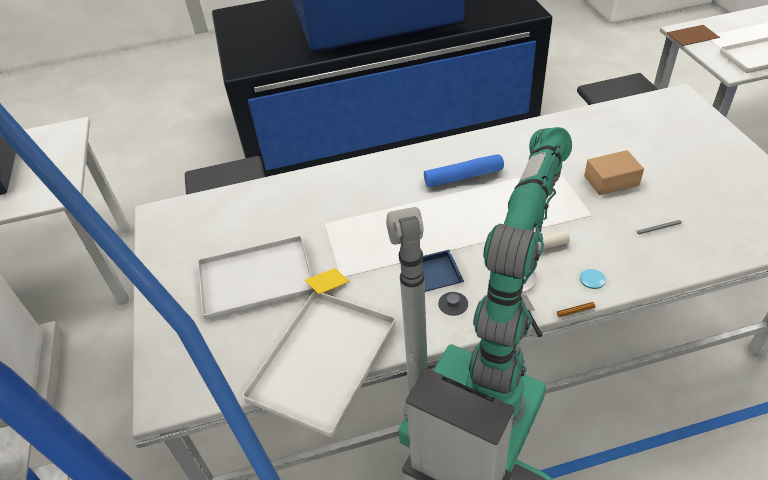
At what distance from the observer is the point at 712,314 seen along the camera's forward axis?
3060 mm

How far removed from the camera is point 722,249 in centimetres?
231.5

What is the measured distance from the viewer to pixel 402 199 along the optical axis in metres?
2.621

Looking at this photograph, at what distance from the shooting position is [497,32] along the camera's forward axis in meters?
3.644

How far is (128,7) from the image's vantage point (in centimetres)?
507.1

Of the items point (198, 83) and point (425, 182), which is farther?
point (198, 83)

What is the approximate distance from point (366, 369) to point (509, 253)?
863 millimetres

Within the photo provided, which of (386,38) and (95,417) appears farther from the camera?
(386,38)

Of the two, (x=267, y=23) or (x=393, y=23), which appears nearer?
(x=393, y=23)

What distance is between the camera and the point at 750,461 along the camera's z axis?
8.385 ft

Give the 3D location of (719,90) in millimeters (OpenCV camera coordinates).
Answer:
(1669, -744, 3189)

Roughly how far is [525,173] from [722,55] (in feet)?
7.751

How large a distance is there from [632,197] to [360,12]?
1786 mm

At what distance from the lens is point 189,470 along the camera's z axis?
2.275 m

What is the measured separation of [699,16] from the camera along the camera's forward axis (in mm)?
5029

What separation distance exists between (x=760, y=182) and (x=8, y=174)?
324.4 cm

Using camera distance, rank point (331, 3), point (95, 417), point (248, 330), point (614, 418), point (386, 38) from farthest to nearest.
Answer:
point (386, 38) > point (331, 3) > point (95, 417) > point (614, 418) > point (248, 330)

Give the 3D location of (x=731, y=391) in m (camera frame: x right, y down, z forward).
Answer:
(1.504, 0.656, 2.774)

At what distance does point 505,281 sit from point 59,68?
4.978 meters

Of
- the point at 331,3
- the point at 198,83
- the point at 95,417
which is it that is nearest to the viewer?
the point at 95,417

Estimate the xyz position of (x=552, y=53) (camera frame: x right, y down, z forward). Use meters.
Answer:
(1.261, -1.396, 4.798)

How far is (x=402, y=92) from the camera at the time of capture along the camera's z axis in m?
3.736

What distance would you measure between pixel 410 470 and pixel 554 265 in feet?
3.322
